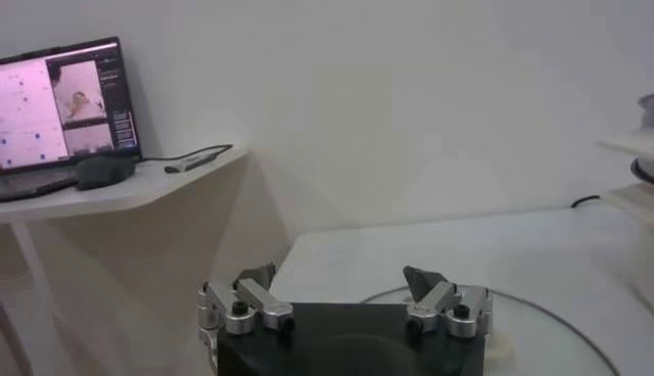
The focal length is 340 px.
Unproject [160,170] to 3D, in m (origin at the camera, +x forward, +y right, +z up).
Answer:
(0.530, -0.265, 0.031)

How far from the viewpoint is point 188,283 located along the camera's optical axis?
0.83 metres

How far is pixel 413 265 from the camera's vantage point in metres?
0.54

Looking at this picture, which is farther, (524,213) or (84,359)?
(84,359)

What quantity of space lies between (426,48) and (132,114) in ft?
1.96

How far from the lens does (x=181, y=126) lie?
72.5 cm

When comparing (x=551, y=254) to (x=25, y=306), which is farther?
(x=25, y=306)

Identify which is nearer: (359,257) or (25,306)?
(359,257)

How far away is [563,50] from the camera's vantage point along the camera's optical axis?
1.906 feet

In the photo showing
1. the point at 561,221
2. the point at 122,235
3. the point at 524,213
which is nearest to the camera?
the point at 561,221

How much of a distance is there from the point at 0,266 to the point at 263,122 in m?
0.83

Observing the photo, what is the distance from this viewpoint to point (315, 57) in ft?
2.12

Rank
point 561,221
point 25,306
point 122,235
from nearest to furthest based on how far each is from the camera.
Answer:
1. point 561,221
2. point 122,235
3. point 25,306

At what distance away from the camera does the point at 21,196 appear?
18.11 inches

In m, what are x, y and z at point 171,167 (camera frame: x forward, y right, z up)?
(0.487, -0.229, 0.033)

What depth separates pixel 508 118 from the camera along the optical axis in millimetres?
622

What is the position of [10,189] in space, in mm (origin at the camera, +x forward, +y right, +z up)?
(509, -486, 0)

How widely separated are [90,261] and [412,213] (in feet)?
2.65

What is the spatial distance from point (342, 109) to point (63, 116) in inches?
23.11

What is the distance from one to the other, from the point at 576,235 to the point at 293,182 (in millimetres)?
516

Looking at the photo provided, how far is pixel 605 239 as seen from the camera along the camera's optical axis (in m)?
0.51

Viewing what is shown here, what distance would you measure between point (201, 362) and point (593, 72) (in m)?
1.09

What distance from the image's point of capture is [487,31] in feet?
1.94
